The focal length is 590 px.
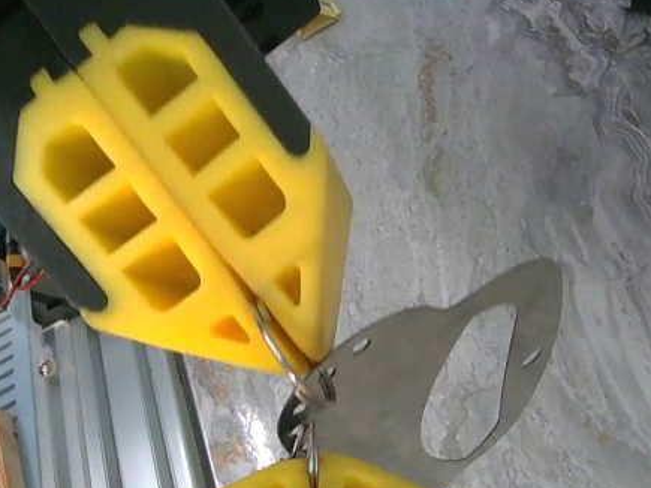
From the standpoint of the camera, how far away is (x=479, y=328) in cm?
28.0

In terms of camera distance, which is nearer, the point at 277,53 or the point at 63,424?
the point at 63,424

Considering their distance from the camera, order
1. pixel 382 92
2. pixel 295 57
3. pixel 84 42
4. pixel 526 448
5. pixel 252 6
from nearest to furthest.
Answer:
pixel 84 42 < pixel 252 6 < pixel 526 448 < pixel 382 92 < pixel 295 57

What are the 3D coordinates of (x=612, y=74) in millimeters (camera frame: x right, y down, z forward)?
(158, -94, 329)

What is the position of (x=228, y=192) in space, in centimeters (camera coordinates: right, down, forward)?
(-1.6, -0.9, 9.7)

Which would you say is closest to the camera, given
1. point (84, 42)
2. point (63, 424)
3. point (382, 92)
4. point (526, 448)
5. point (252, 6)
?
point (84, 42)

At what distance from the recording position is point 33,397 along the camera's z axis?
34.4cm

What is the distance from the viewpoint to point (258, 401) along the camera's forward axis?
0.974 ft

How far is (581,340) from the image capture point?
10.36 inches

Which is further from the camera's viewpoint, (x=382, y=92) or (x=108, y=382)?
(x=382, y=92)

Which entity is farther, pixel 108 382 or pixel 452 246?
pixel 108 382

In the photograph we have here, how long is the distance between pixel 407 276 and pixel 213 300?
0.219 m

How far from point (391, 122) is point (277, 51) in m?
0.122

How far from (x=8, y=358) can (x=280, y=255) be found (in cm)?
34.1

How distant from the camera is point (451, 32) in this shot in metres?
0.384

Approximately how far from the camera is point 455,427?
0.261 m

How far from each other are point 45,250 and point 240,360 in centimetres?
3.7

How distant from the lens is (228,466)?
0.285m

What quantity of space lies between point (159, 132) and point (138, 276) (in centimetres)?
2.4

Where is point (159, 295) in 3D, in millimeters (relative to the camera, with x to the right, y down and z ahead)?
(-29, 9, 101)

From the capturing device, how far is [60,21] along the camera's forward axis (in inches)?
3.66

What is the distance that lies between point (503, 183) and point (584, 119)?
2.22 inches

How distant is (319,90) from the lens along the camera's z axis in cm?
39.6
